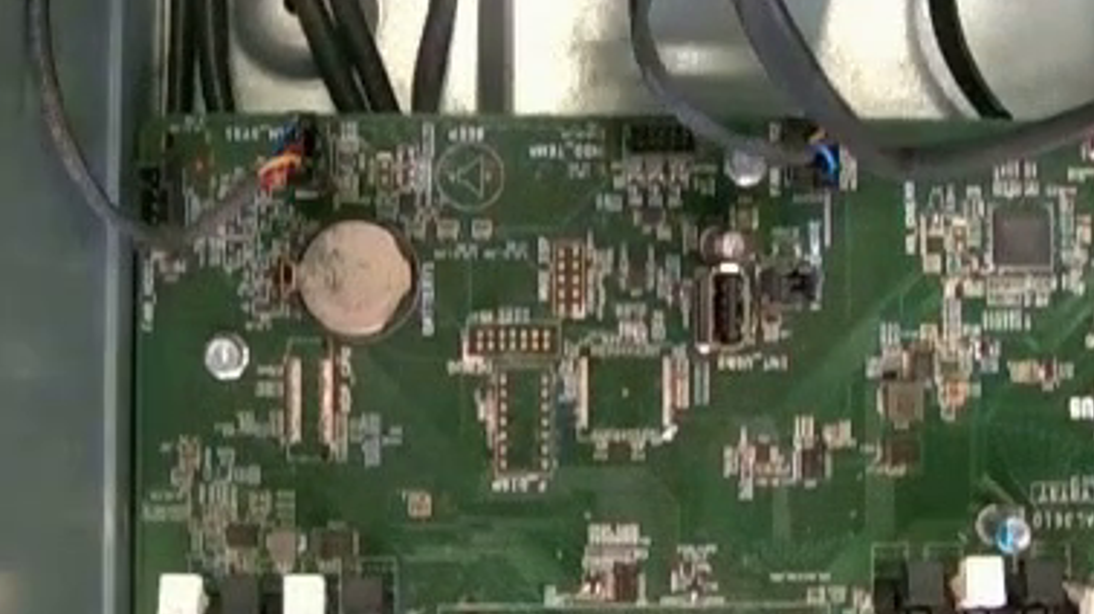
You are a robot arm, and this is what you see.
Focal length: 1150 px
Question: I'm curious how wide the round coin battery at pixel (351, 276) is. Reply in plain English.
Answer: The round coin battery at pixel (351, 276): about 2.0 cm.

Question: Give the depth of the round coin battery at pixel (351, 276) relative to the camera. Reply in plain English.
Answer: It's roughly 20.3 cm from the lens.

